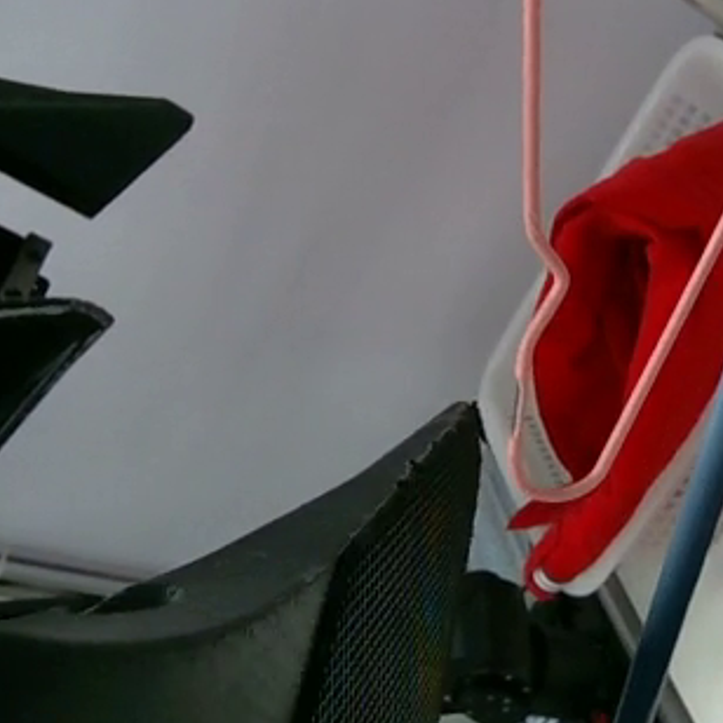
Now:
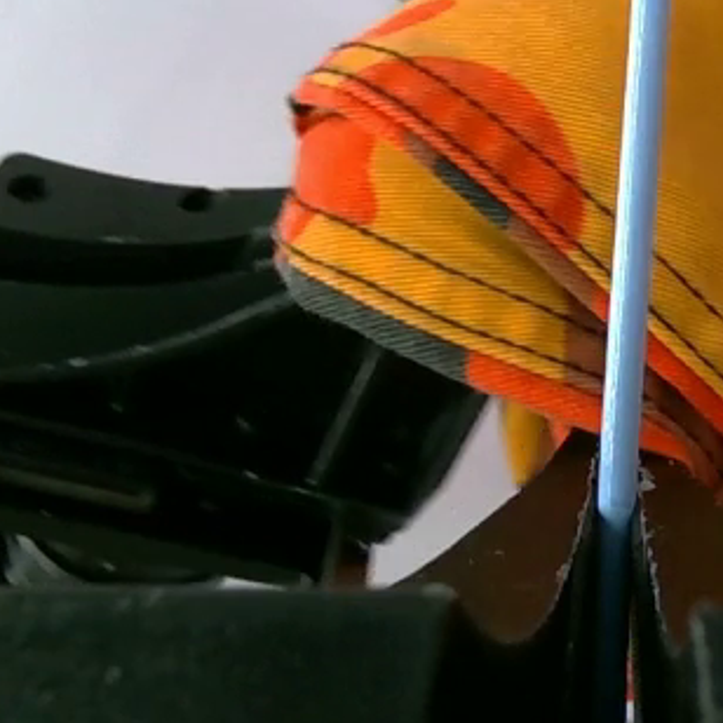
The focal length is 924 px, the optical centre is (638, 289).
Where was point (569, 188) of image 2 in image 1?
moved
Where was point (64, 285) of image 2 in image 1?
out of view
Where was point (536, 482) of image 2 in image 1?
on the gripper
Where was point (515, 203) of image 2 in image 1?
moved
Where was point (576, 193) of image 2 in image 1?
moved
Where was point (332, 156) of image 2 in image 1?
moved
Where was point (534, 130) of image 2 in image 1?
moved
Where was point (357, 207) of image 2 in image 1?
moved
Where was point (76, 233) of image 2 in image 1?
out of view
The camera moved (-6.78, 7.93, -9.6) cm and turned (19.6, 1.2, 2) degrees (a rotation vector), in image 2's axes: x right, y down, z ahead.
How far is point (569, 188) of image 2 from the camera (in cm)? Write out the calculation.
Match in image 1: it moved, so can't triangulate
Depth ≈ 14.4 cm
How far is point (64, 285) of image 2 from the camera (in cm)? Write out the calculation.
Match in image 1: out of view, so can't triangulate
Depth ≈ 17.7 cm
